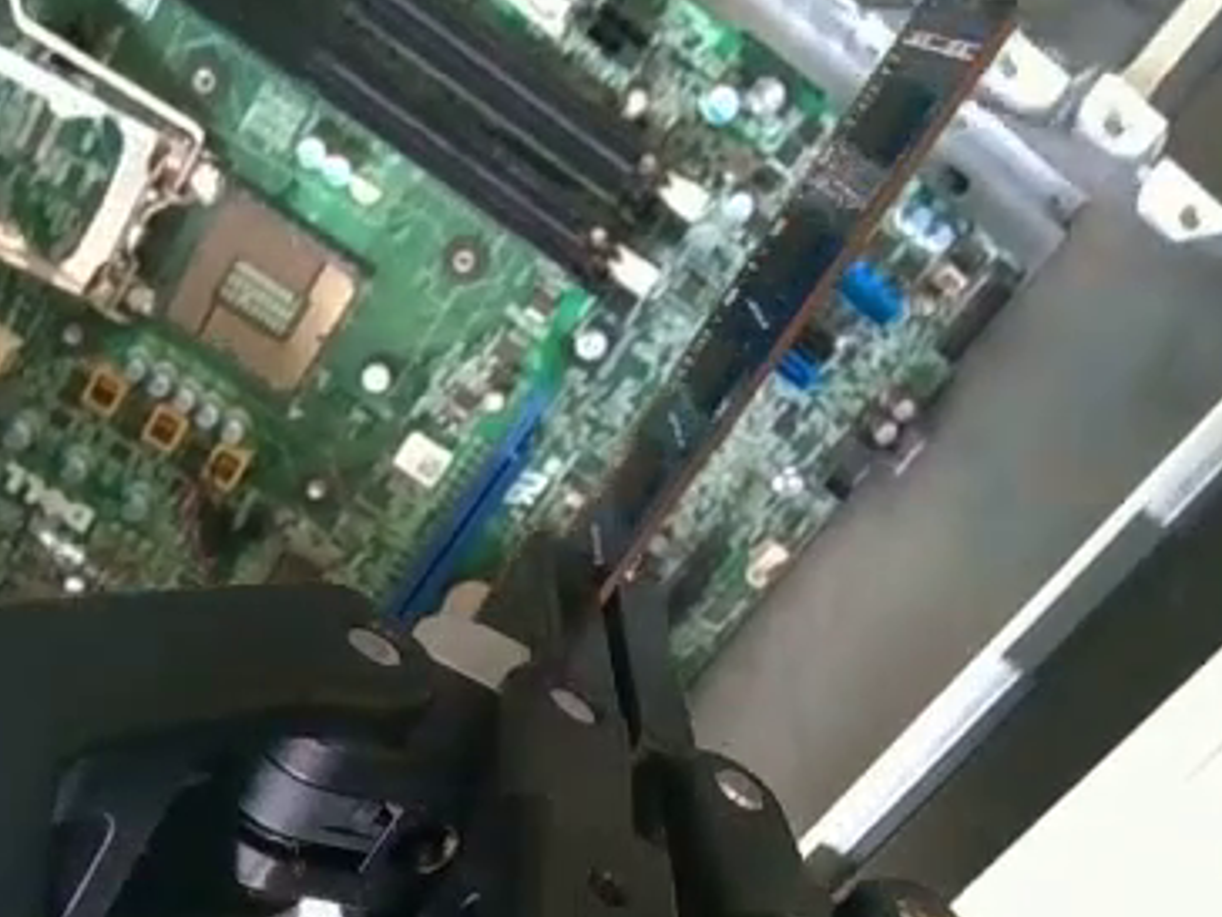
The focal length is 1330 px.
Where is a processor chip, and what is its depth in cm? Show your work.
Position in the image: (270, 293)
Opposite edges: (195, 248), (330, 335)
Size in the image = √((330 − 195)² + (335 − 248)²) = 161 px
Actual size ≈ 4.0 cm
Depth = focal length × actual size / size in the image = 1330 × 4.0 / 161 = 33.0 cm
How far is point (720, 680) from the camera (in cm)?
38.0
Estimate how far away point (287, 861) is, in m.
0.107
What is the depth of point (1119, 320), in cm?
28.8
